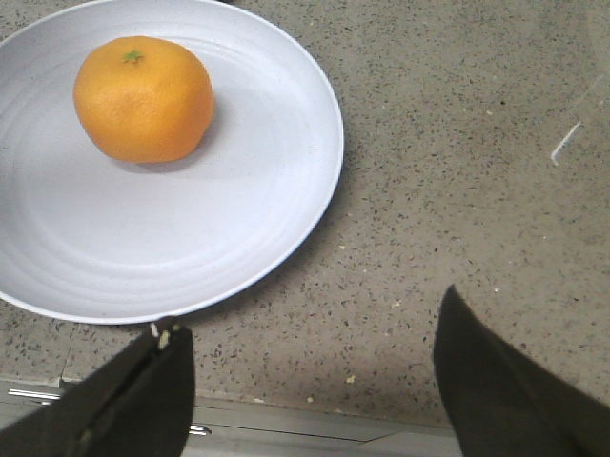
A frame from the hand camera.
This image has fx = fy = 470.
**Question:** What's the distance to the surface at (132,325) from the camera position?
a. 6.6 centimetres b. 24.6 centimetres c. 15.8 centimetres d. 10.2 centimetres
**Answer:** b. 24.6 centimetres

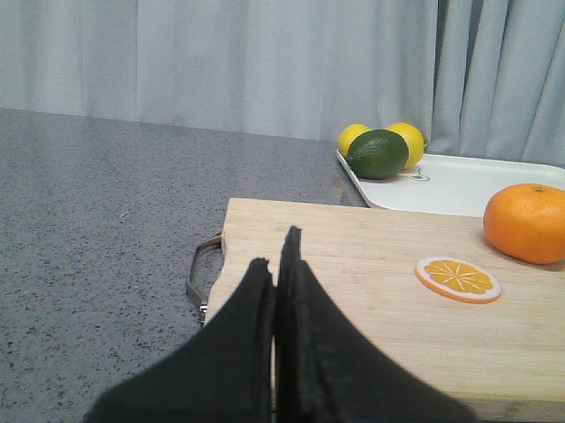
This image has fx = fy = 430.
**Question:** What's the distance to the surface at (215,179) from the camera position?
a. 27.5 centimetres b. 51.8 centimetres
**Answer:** b. 51.8 centimetres

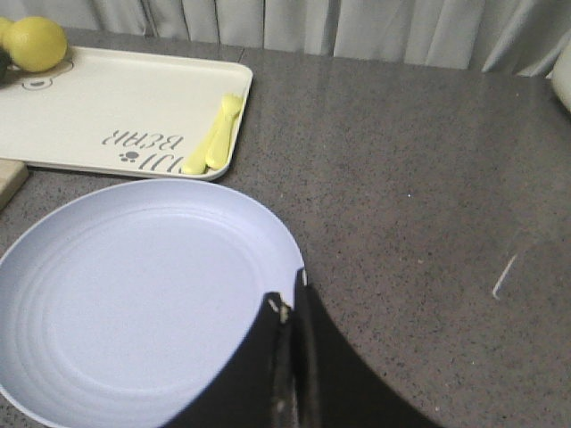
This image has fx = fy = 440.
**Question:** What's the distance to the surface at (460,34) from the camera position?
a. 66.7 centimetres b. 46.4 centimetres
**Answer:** a. 66.7 centimetres

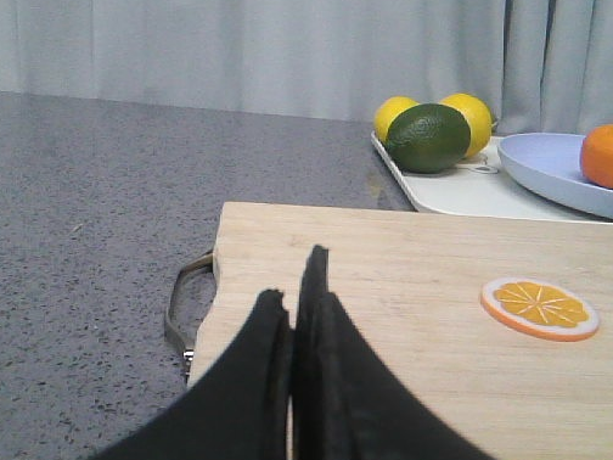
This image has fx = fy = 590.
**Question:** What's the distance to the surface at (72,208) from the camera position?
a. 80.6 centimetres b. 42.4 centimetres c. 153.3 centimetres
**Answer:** b. 42.4 centimetres

